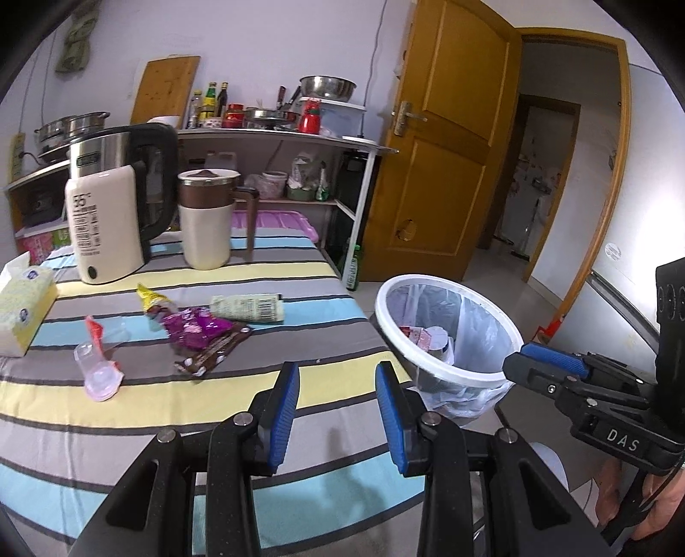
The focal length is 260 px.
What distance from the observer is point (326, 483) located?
0.152 meters

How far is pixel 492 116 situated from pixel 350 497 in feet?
5.636

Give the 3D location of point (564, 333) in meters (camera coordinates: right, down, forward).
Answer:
(0.687, 0.103, 0.579)

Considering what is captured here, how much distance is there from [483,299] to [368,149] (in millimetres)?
794

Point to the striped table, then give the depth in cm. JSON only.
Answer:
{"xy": [128, 406], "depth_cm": 15.5}

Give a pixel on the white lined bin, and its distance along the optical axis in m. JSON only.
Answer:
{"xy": [460, 372], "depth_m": 0.262}

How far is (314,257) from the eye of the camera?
443 millimetres

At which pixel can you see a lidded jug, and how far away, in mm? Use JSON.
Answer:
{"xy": [207, 218], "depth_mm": 306}

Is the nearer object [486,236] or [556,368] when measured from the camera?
[556,368]

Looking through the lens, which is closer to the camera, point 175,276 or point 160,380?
point 160,380

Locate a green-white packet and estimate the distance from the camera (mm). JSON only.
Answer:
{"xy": [248, 308], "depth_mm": 271}

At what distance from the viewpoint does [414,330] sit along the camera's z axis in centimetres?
42.1

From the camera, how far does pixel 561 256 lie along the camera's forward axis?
177.8 cm

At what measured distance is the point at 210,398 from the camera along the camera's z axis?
7.50 inches

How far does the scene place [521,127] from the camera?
6.374ft

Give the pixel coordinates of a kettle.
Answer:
(107,214)

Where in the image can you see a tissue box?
(21, 309)

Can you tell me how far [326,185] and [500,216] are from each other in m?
2.445

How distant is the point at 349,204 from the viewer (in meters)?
1.247

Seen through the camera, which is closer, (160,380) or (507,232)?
(160,380)

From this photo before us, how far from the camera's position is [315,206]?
1380 millimetres

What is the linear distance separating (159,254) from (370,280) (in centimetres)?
119.8

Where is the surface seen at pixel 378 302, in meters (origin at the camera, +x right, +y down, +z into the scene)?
(0.052, 0.004, 0.353)
